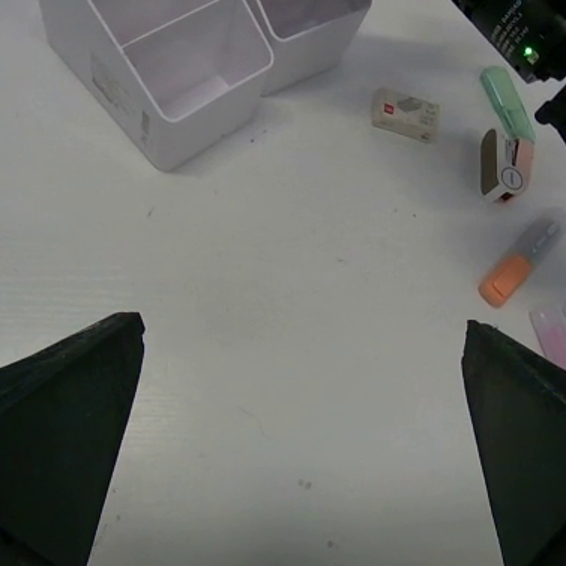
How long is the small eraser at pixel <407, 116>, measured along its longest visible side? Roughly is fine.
2 in
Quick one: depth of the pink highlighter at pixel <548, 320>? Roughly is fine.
19 in
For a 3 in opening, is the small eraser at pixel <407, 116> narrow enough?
yes
